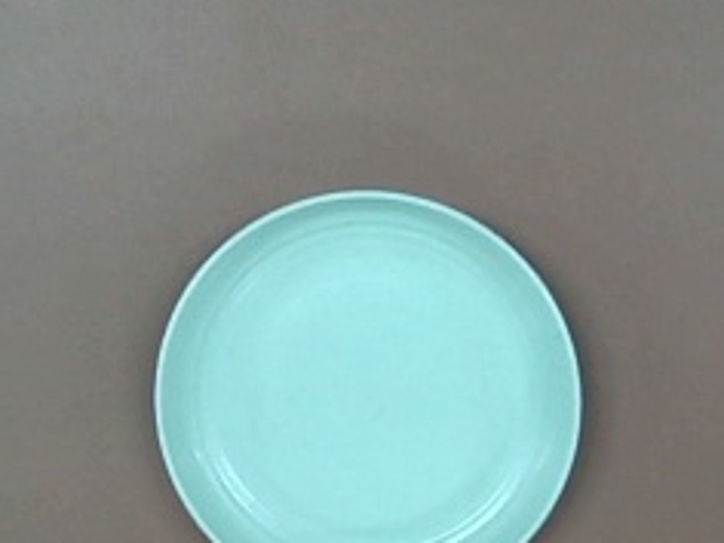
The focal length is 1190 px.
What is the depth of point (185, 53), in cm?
55.0
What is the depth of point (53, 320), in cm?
57.6
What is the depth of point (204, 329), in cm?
55.9
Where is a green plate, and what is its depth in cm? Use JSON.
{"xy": [366, 400], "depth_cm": 57.4}
